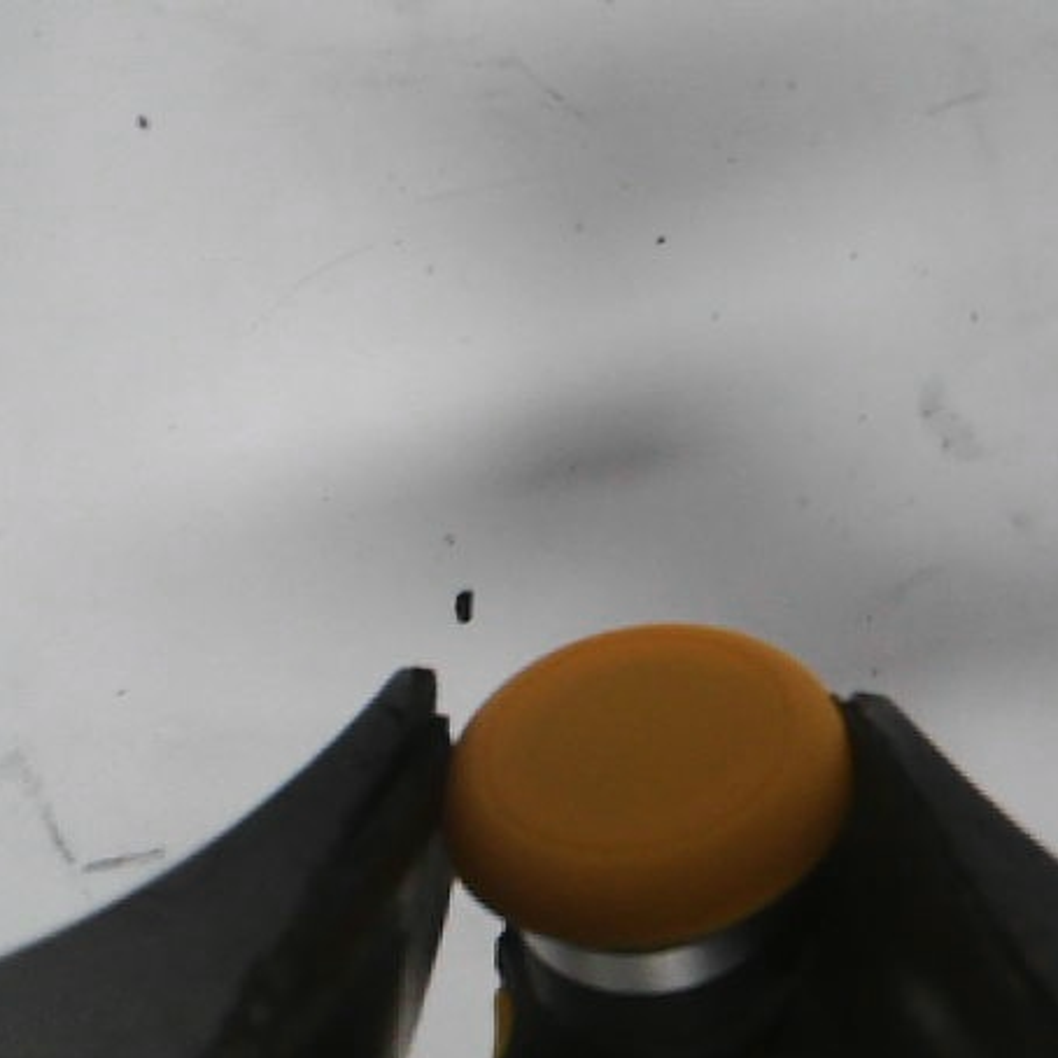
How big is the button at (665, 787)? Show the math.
Physical size ≈ 3.7 cm
Endpoints: (448, 787), (849, 787)
Apparent size = 849 - 448 = 401 px
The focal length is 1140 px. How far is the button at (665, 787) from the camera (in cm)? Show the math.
Depth = focal length * physical size / apparent size = 1140 * 3.7 / 401 = 10.5 cm
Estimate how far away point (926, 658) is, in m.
0.206
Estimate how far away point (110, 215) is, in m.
0.191
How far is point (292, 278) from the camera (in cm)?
19.3
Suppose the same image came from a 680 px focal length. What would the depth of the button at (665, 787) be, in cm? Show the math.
Depth = focal length * physical size / apparent size = 680 * 3.7 / 401 = 6.3 cm
